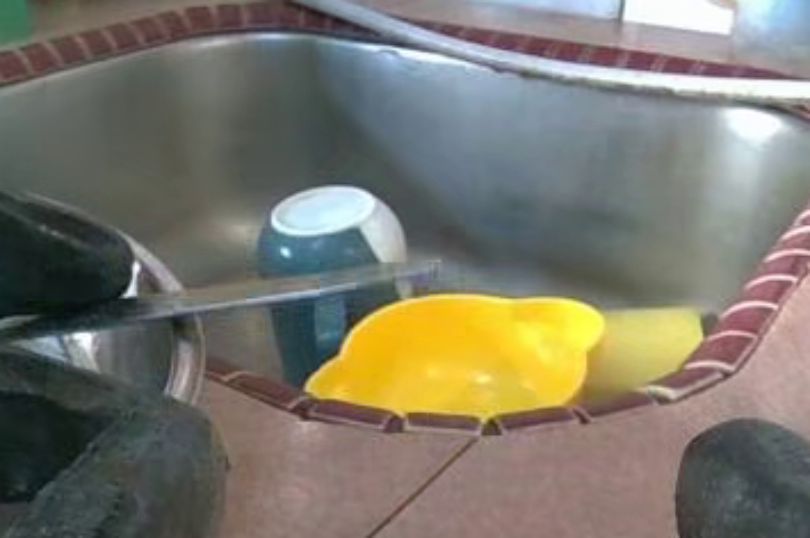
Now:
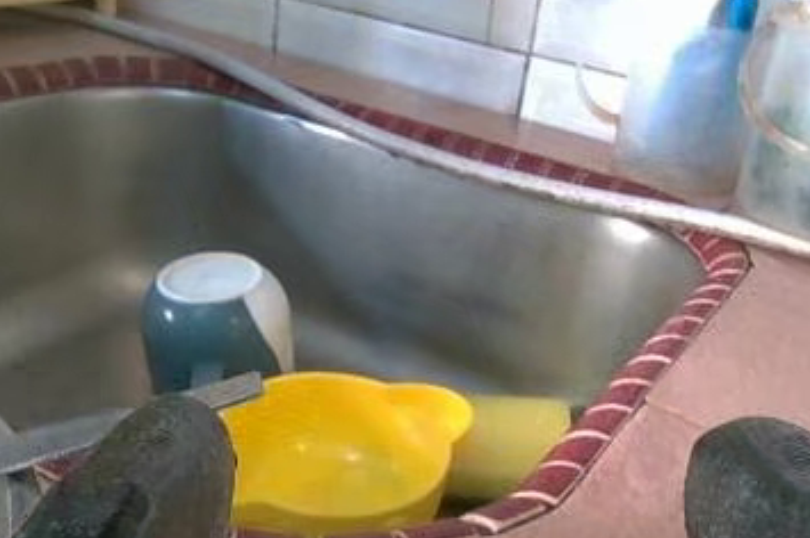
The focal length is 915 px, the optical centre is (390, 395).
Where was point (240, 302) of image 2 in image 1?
[355, 231]
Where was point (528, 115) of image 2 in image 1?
[632, 16]
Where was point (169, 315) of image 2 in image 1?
[287, 251]
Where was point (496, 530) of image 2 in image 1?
[674, 398]
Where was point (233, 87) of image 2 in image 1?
[325, 23]
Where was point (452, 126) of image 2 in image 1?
[555, 35]
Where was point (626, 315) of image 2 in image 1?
[756, 211]
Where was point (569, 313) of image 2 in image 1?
[695, 215]
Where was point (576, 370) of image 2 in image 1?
[707, 273]
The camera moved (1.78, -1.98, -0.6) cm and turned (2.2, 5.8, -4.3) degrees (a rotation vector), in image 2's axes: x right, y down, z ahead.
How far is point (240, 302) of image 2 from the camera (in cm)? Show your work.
Match in image 1: (355, 231)
Lens distortion: small
Corrected for the turn = (355, 231) rotated by (-2.2, -5.8, 4.3) degrees = (273, 260)
Shift in y = 260 - 302 = -42 px
Pixels from centre = 260 - 395 = -135 px
Depth = (focal length * move down - pixels from centre * move ahead) / shift = (915 * (-1.98) - (-135) * (-0.6)) / (-42) = (-1811.7 - 81) / (-42) = -1892.7 / (-42) = 45.1 cm
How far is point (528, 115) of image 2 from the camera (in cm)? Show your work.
Match in image 1: (632, 16)
Lens distortion: small
Corrected for the turn = (632, 16) rotated by (-2.2, -5.8, 4.3) degrees = (558, 79)
Shift in y = 79 - 115 = -36 px
Pixels from centre = 79 - 395 = -316 px
Depth = (focal length * move down - pixels from centre * move ahead) / shift = (915 * (-1.98) - (-316) * (-0.6)) / (-36) = (-1811.7 - 189.6) / (-36) = -2001.3 / (-36) = 55.6 cm
